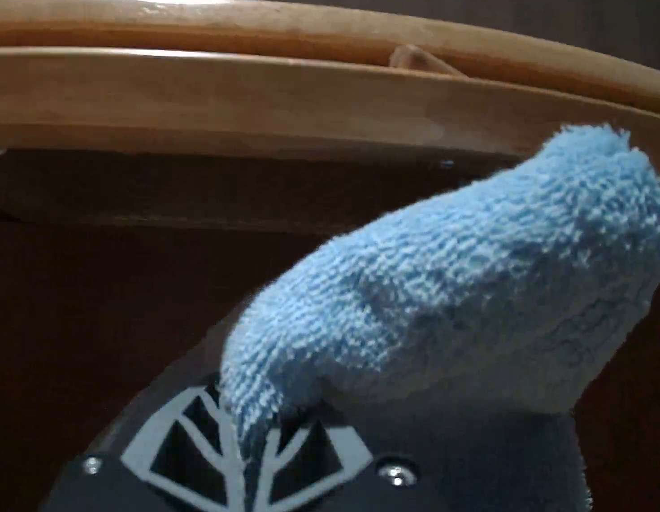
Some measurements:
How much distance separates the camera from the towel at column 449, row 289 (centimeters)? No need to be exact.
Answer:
9 cm
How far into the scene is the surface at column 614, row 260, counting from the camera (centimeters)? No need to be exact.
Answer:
9 cm
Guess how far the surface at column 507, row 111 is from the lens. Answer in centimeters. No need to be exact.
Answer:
11 cm
